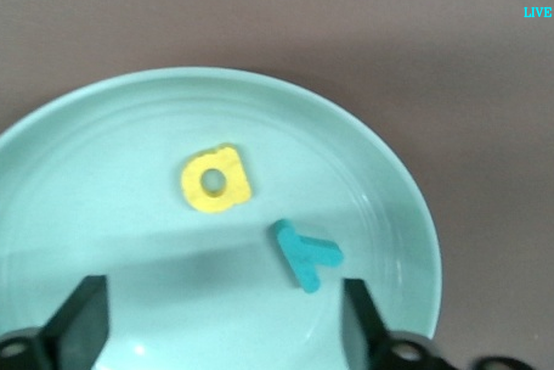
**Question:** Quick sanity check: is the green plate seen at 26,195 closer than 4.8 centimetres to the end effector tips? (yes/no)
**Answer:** No.

